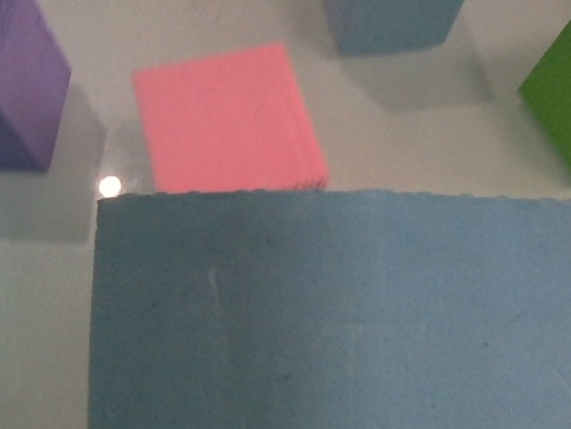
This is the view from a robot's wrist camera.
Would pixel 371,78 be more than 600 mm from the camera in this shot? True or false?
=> false
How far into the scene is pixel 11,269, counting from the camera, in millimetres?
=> 224
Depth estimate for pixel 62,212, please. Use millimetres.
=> 236
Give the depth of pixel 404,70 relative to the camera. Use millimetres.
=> 280
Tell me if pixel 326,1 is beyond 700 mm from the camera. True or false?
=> false
